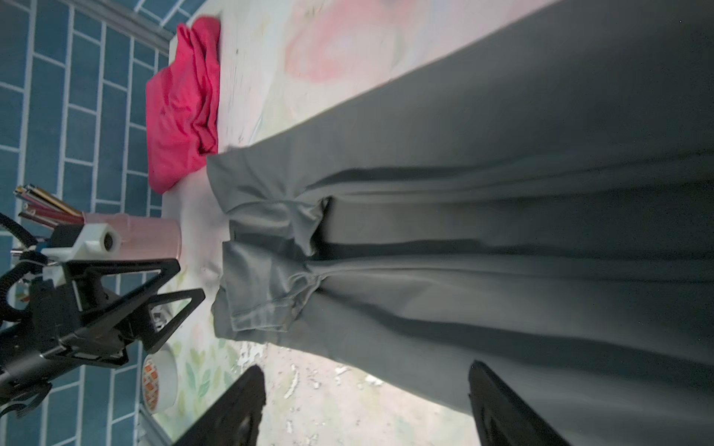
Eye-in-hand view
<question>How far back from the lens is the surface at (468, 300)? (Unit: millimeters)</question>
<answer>168 mm.</answer>
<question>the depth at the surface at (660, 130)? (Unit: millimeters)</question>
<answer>Looks like 118 mm.</answer>
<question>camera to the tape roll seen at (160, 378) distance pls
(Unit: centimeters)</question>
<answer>It's roughly 41.9 cm from the lens.</answer>
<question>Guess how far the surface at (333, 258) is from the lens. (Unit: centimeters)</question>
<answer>Maybe 23.6 cm.</answer>
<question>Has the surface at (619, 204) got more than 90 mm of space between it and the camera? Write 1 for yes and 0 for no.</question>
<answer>1</answer>
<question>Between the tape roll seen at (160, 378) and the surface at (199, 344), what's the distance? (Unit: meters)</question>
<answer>Estimated: 0.113 m.</answer>
